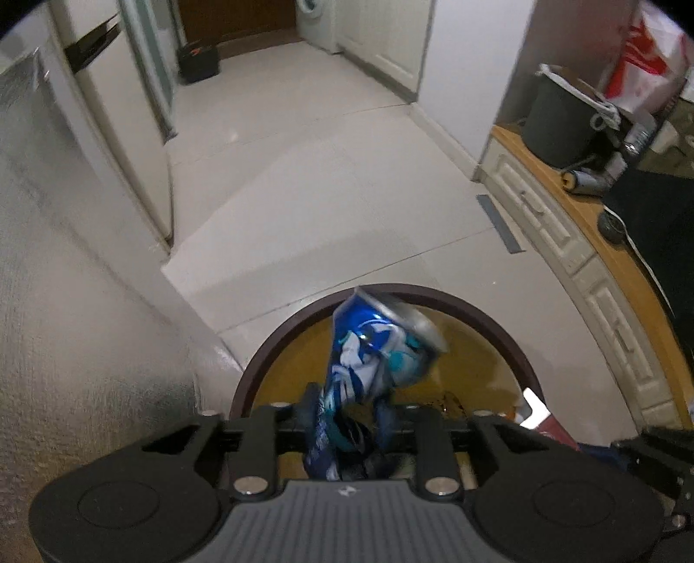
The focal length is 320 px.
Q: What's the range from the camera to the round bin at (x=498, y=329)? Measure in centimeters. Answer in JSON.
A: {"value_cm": 25.1}
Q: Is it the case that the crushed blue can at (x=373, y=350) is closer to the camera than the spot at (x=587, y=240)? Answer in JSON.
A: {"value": true}
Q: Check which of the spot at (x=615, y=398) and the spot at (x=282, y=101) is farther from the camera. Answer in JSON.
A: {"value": "spot at (x=282, y=101)"}
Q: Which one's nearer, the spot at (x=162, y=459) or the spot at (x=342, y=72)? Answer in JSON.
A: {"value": "spot at (x=162, y=459)"}
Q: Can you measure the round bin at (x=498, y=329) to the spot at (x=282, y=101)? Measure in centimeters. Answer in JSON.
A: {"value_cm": 150.1}
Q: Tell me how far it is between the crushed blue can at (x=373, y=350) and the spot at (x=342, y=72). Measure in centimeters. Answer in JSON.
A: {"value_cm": 188.5}
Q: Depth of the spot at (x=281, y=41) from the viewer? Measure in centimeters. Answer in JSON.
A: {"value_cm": 169.6}
